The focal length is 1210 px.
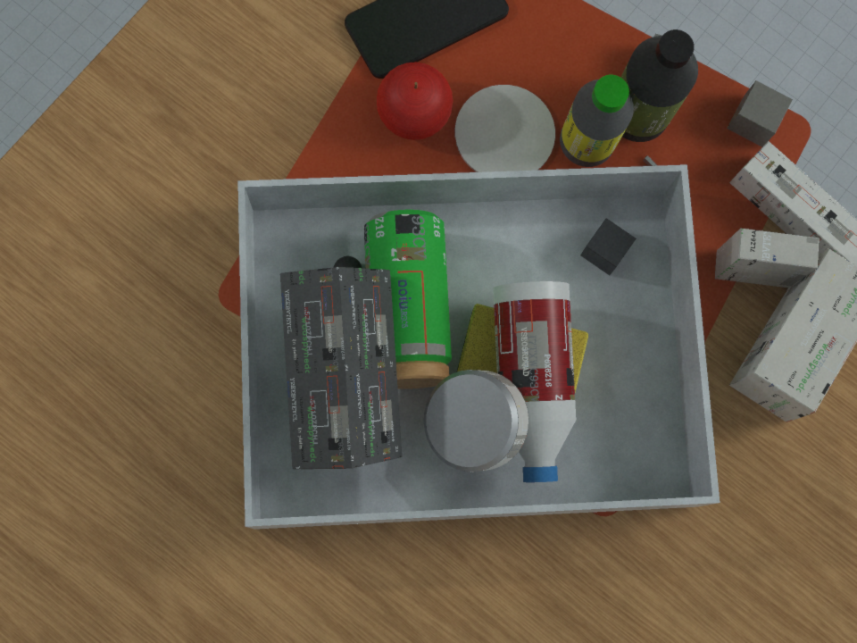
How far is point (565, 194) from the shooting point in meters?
1.131

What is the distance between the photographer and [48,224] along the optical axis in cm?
112.5

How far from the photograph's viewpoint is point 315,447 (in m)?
0.979

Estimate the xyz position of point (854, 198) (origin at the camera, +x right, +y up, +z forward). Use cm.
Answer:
(72.8, 21.0, 206.3)

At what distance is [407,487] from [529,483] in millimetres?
111

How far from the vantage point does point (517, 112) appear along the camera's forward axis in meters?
1.160

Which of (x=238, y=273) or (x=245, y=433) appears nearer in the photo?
(x=245, y=433)

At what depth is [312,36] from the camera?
1172mm

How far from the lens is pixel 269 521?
1005 millimetres

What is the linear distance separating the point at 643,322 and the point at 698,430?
121 mm

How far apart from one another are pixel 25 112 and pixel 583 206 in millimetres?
1237

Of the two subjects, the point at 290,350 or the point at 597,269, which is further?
the point at 597,269

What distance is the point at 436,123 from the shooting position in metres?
1.110

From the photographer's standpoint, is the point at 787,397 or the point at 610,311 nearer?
the point at 787,397

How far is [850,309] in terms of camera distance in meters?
1.063

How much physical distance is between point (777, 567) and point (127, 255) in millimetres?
660

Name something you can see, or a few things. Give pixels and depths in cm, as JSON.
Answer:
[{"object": "bottle", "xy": [538, 366], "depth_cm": 102.4}, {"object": "can", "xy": [476, 421], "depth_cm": 100.3}]

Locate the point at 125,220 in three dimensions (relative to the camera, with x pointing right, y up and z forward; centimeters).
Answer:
(-28.3, 9.5, 112.9)
